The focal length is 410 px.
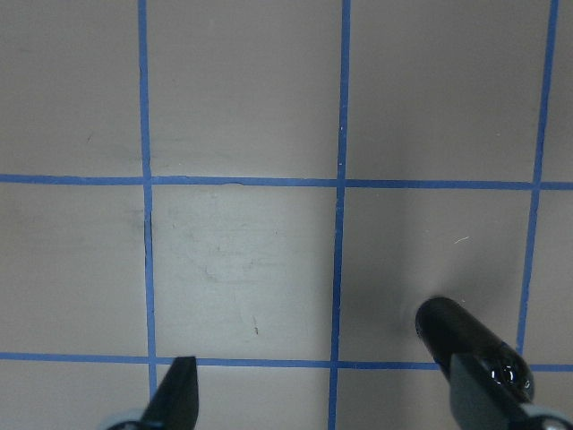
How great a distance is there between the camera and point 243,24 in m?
0.49

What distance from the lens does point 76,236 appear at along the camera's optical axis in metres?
0.53

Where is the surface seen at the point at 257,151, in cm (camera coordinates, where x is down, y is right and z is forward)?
(-7.7, -4.1, 50.8)

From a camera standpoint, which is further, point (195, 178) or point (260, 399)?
point (260, 399)

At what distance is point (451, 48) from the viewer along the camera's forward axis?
1.604 ft

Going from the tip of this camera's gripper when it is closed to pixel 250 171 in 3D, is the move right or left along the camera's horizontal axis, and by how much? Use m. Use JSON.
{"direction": "left", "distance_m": 0.062}

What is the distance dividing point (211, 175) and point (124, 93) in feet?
0.47

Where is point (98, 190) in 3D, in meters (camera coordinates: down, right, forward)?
(-0.030, -0.239, 0.517)

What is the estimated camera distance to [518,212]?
0.52m

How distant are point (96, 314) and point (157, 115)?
0.885ft

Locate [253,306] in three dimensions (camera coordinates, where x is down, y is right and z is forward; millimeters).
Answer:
(120, -47, 535)

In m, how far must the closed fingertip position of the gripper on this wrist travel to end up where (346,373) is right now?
0.42

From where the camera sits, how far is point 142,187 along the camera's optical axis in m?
0.52

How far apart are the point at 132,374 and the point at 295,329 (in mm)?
227

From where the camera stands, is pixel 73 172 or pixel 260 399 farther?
pixel 260 399

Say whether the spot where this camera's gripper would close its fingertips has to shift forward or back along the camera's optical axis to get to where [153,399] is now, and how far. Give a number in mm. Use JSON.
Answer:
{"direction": "back", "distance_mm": 43}

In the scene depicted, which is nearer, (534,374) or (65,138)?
(65,138)

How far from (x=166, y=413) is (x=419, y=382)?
1.669 feet

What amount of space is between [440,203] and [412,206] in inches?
1.39

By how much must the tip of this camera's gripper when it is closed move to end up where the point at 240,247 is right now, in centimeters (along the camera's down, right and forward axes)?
(-1.6, -7.5, 36.4)

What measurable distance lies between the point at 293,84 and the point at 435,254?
27.5 centimetres

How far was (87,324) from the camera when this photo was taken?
1.775ft

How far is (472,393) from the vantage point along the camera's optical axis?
12.8 centimetres

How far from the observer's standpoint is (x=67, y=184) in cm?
51.6

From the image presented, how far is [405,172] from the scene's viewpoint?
1.671 ft
